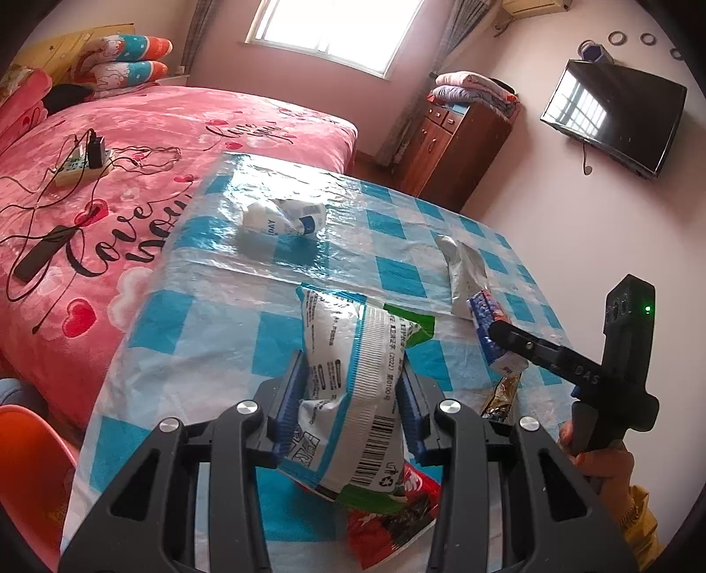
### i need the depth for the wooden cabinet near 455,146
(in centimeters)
133.4

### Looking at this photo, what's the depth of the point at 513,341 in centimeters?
17.3

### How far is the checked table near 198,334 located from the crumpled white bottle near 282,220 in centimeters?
14.2

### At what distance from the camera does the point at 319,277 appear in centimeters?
25.5

